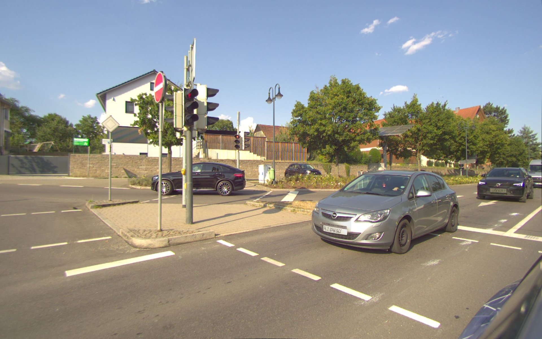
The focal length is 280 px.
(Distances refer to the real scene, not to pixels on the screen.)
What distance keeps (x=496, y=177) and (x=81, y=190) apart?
21.0 m

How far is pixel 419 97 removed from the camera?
84.7ft

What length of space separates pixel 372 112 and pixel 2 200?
20.6 meters

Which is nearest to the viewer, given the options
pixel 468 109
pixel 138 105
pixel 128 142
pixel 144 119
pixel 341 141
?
pixel 138 105

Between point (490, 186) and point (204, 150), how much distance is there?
27.4 metres

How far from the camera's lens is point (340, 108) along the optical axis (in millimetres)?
19506

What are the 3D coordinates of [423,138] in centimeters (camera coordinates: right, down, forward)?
(1496, -261, 2682)

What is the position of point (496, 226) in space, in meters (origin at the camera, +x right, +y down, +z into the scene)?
(5.90, 1.49, 7.22)

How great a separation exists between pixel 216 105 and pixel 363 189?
418 centimetres

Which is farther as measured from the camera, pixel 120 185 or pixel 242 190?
pixel 120 185

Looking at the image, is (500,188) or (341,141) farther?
(341,141)

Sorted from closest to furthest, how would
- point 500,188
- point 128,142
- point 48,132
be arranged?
point 500,188 → point 128,142 → point 48,132

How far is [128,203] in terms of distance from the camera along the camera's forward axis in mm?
10001

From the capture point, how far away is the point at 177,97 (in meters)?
7.22

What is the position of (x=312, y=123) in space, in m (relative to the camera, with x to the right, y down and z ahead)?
(3.58, -3.24, 22.15)

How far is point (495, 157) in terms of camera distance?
46.3 m

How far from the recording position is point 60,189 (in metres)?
14.6

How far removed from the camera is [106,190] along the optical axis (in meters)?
15.0

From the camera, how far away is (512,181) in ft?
42.8

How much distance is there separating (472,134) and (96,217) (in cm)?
3790

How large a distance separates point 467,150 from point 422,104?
14.2 metres

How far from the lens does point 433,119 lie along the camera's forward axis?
81.3 feet
